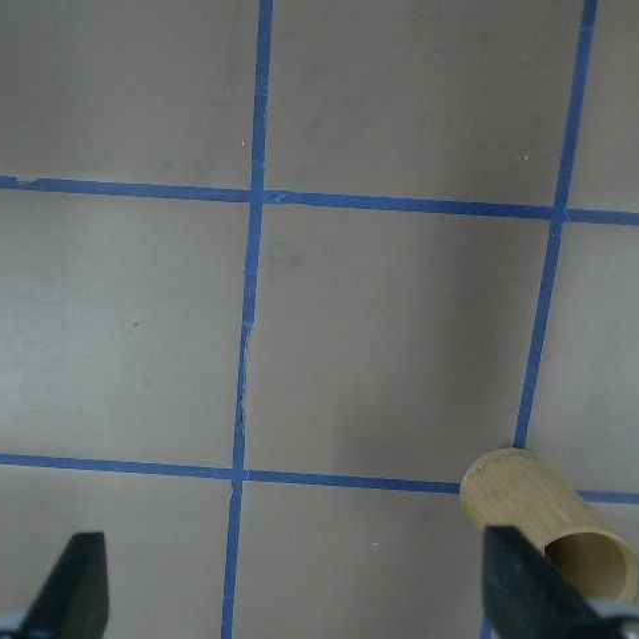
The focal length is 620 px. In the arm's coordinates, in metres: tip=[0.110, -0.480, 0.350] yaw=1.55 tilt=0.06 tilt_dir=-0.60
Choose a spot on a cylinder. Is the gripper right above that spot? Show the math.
Cylinder: at (510, 489)
Going straight down, the gripper lands at: (273, 322)
Offset right in the image ~ 0.179 m
Offset up in the image ~ -0.123 m
Image right, in the arm's axes = (cos(yaw), sin(yaw)) = (cos(1.55), sin(1.55)) = (0.021, 1.000)
Image up, in the arm's axes = (-sin(yaw), cos(yaw)) = (-1.000, 0.021)
Move = offset right * image right + offset up * image up = 0.179 * (0.021, 1.000) + (-0.123) * (-1.000, 0.021) = (0.127, 0.176) m
New position = tip + move = (0.110, -0.480) + (0.127, 0.176) = (0.237, -0.304) m
Length of the move = sqrt(0.127**2 + 0.176**2) = 0.217 m
Lined up (within 0.02 m)? 0.217 >= 0.02, so no
